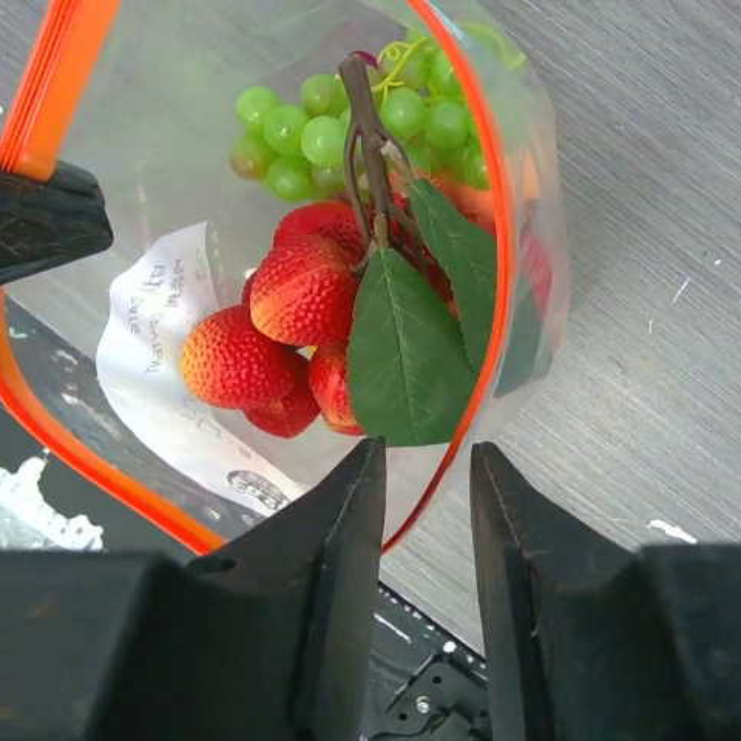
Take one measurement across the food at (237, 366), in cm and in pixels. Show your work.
Real span ~ 3.7 cm
Opposite edges: (193, 329), (276, 400)
Apparent span = sqrt((276 - 193)**2 + (400 - 329)**2) = 109 px
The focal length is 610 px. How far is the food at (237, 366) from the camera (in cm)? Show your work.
Depth = focal length * real span / apparent span = 610 * 3.7 / 109 = 20.7 cm
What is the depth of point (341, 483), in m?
0.111
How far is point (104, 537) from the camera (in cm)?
42.6
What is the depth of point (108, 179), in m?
0.374
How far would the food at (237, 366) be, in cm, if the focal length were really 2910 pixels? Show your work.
Depth = focal length * real span / apparent span = 2910 * 3.7 / 109 = 98.8 cm
